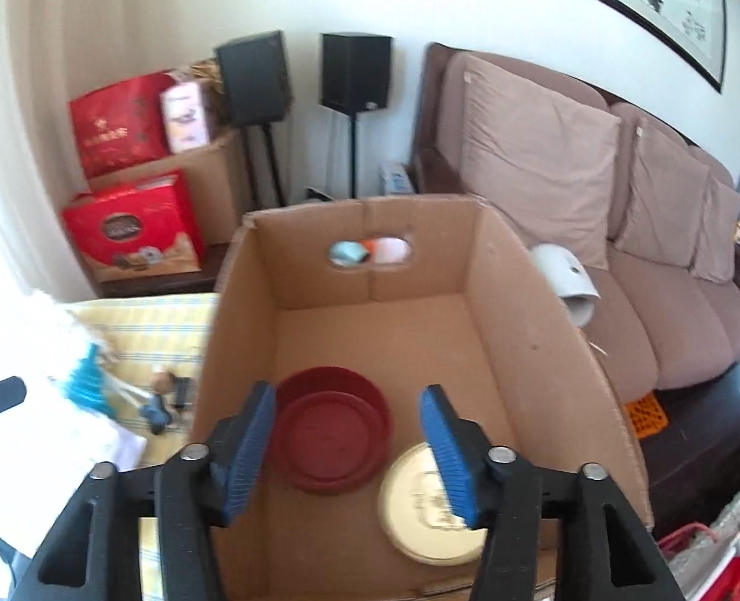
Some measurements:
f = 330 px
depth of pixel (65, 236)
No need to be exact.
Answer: About 47 cm from the camera.
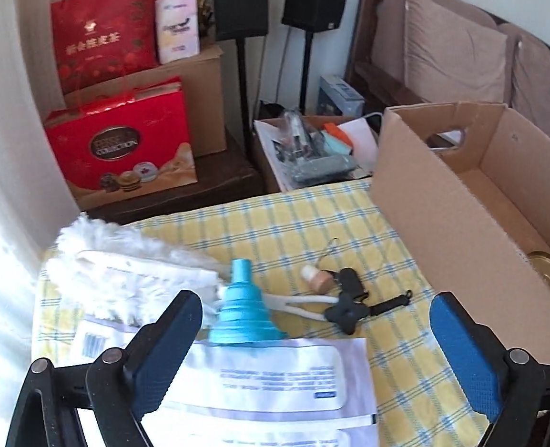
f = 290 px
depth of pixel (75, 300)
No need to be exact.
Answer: About 23 cm from the camera.
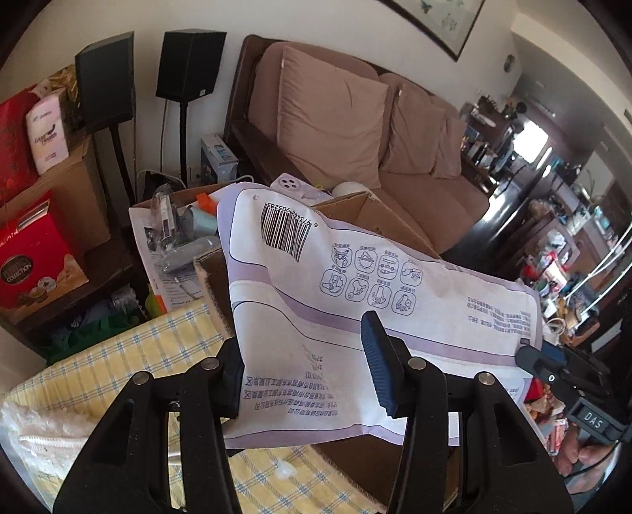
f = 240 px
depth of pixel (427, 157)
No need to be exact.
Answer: About 130 cm from the camera.
